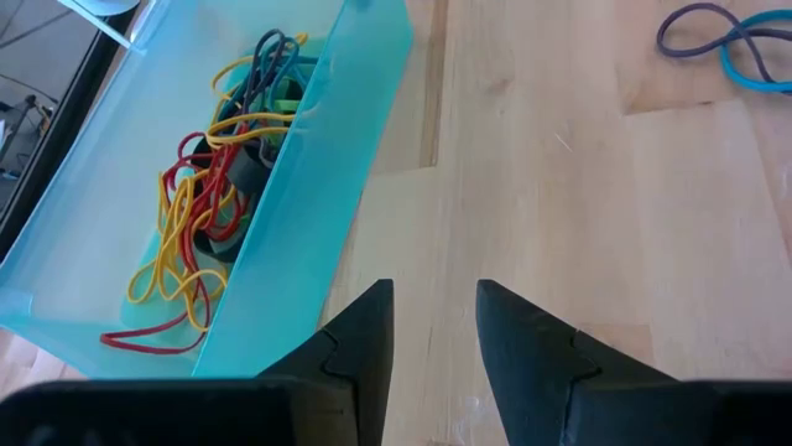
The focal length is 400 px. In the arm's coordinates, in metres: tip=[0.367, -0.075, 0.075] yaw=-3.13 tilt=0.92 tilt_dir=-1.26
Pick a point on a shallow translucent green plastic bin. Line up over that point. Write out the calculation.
Shallow translucent green plastic bin: pixel (78, 252)
Where the gripper would land: (483, 349)
Offset right in the picture ~ -0.320 m
Offset up in the picture ~ 0.103 m
Picture right, in the arm's axes = (cos(yaw), sin(yaw)) = (cos(-3.13), sin(-3.13)) = (-1.000, -0.012)
Picture up, in the arm's axes = (-sin(yaw), cos(yaw)) = (0.012, -1.000)
Move = offset right * picture right + offset up * picture up = -0.320 * (-1.000, -0.012) + 0.103 * (0.012, -1.000) = (0.321, -0.099) m
Target = tip + move = (0.367, -0.075) + (0.321, -0.099) = (0.688, -0.174) m
Distance to move = sqrt(0.321**2 + (-0.099)**2) = 0.336 m
Lined up already (within 0.02 m)? 0.336 >= 0.02, so no
